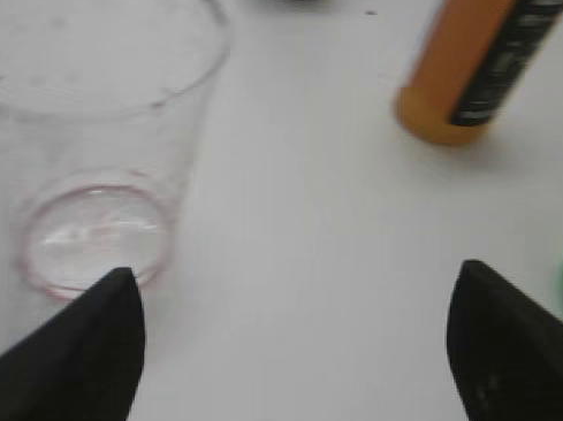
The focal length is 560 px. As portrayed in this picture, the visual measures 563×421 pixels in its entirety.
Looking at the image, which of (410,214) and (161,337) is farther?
(410,214)

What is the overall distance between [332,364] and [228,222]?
2.61 inches

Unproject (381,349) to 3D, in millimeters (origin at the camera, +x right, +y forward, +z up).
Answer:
(35, 196, -48)

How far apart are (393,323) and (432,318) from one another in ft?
0.051

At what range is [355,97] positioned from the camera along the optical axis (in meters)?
0.274

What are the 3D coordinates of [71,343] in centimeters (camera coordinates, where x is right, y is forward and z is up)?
(-3.2, 8.8, -2.0)

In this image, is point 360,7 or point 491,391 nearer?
point 491,391

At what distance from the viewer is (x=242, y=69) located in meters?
0.275

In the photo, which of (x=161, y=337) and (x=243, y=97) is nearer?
(x=161, y=337)

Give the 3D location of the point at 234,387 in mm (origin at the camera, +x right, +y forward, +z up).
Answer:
(-15, 183, -56)

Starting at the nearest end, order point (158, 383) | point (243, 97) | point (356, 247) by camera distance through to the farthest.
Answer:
point (158, 383) < point (356, 247) < point (243, 97)

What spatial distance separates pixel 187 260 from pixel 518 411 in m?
0.137

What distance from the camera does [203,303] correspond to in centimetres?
19.8

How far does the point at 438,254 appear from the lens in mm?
222

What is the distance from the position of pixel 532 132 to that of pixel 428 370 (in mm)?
144

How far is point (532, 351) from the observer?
87mm

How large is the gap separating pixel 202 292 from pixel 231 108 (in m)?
0.095

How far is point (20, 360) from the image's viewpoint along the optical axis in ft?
0.276

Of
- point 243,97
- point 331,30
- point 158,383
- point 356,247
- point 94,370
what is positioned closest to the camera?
point 94,370

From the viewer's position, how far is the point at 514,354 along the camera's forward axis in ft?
0.306

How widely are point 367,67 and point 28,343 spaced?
0.238 m

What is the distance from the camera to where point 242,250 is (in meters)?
0.212

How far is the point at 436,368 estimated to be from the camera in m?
0.194
